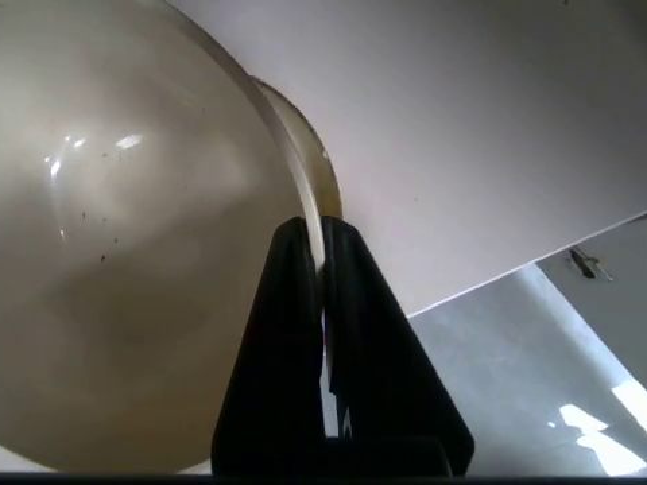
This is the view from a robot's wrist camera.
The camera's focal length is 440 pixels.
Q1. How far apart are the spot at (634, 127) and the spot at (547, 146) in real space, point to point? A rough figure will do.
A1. 3cm

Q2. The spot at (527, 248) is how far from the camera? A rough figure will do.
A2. 19cm

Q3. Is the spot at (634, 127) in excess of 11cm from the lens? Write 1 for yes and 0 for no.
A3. 1

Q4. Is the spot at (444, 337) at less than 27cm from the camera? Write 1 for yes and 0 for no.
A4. 0

